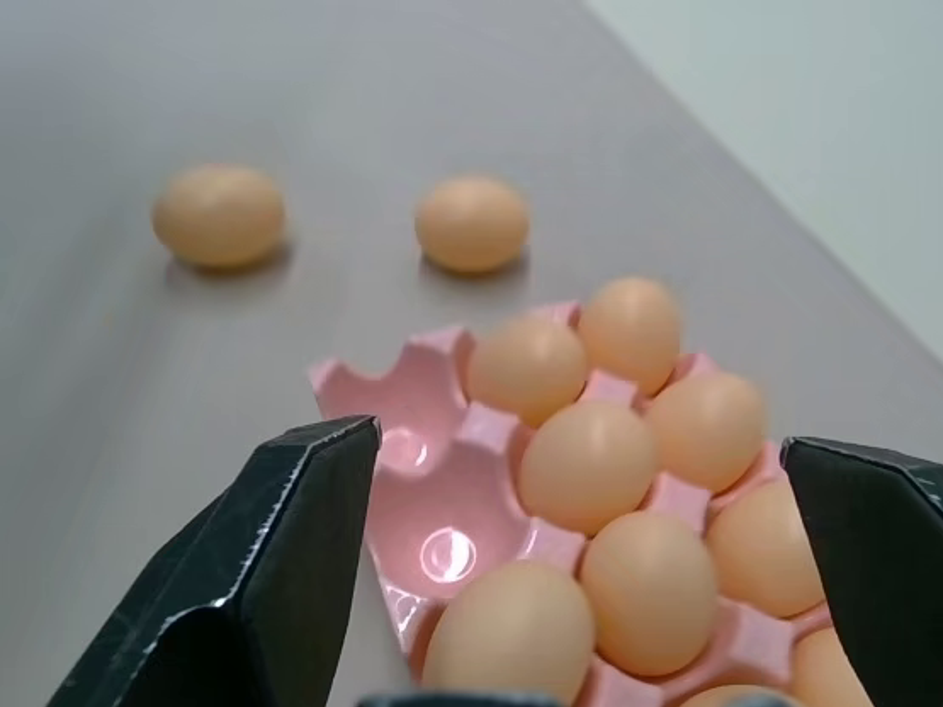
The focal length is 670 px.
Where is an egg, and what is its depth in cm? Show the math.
Position in the image: (515, 629)
Opposite edges: (439, 620), (593, 638)
Span in pixels = √((593 - 439)² + (638 - 620)²) = 155 px
Actual span ≈ 4.0 cm
Distance = focal length × actual span / span in pixels = 670 × 4.0 / 155 = 17.3 cm
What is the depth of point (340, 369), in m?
0.223
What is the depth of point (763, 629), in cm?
18.6
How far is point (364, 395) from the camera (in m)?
0.237
